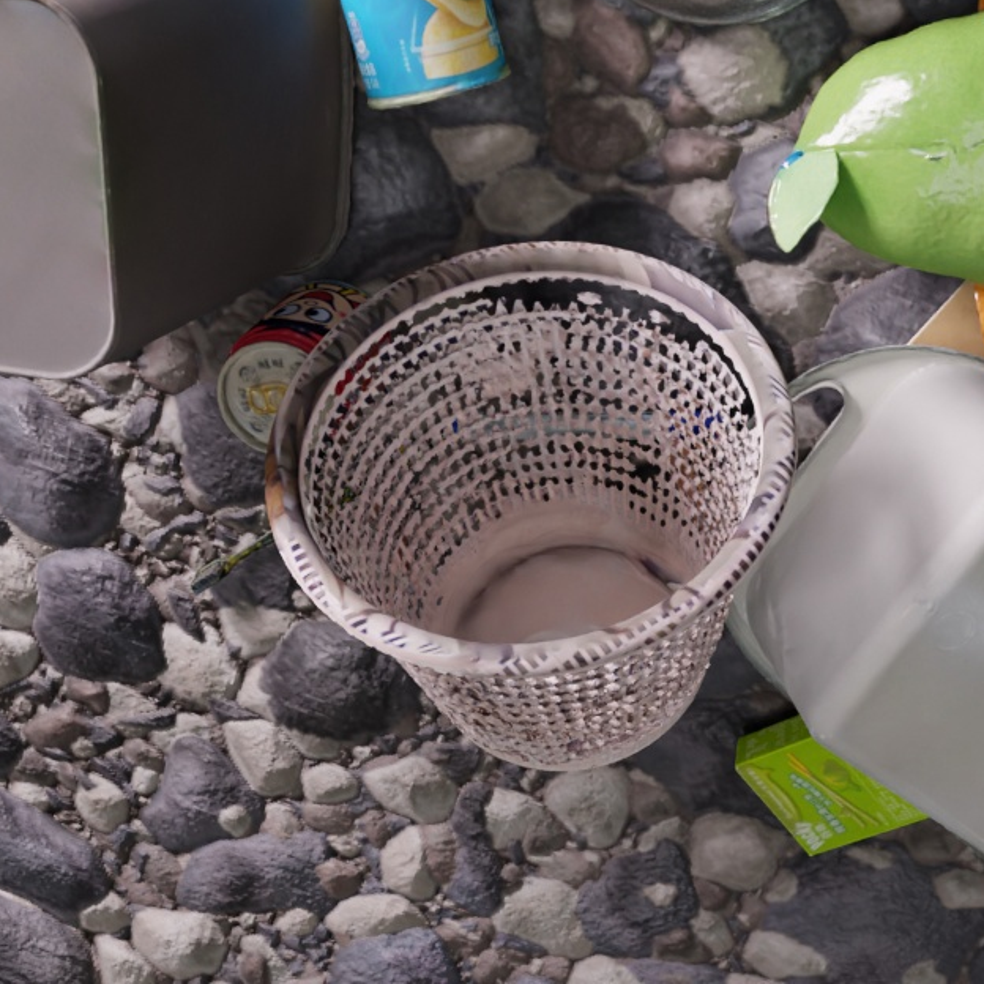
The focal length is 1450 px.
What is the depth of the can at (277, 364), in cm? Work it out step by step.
Endpoints: (345, 284), (242, 441)
Real size ≈ 9.6 cm
Size in the image = √((345 - 242)² + (441 - 284)²) = 188 px
Distance from the camera = focal length · real size / size in the image = 1450 · 9.6 / 188 = 74.0 cm
